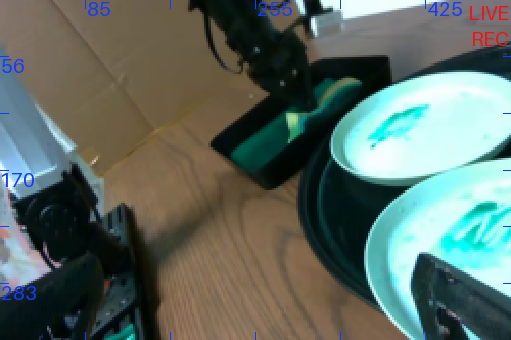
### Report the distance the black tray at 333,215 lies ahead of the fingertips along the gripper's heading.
0.194 meters.

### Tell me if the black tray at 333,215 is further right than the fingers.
Yes.

